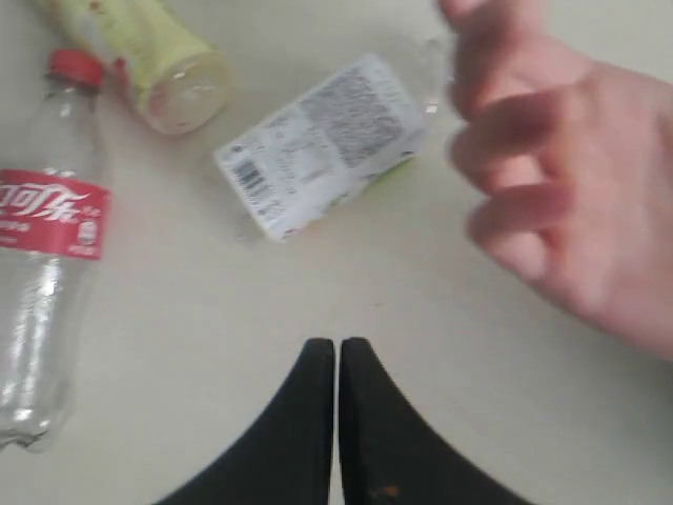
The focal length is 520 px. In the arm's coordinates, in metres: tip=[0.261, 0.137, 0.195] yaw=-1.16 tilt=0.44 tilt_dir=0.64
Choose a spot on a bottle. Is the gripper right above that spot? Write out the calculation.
Bottle: at (55, 199)
Going straight down, the gripper lands at: (362, 306)
Error right in the picture: about -0.176 m
Error up in the picture: about 0.060 m
Picture right, in the arm's axes = (cos(yaw), sin(yaw)) = (cos(-1.16), sin(-1.16)) = (0.399, -0.917)
Picture up, in the arm's axes = (-sin(yaw), cos(yaw)) = (0.917, 0.399)
Move = error right * picture right + error up * picture up = -0.176 * (0.399, -0.917) + 0.060 * (0.917, 0.399) = (-0.015, 0.185) m
Goal = tip + move = (0.261, 0.137) + (-0.015, 0.185) = (0.246, 0.322) m
Distance to move = sqrt((-0.015)^2 + 0.185^2) = 0.186 m
Lined up (within 0.02 m)? 0.186 >= 0.02, so no
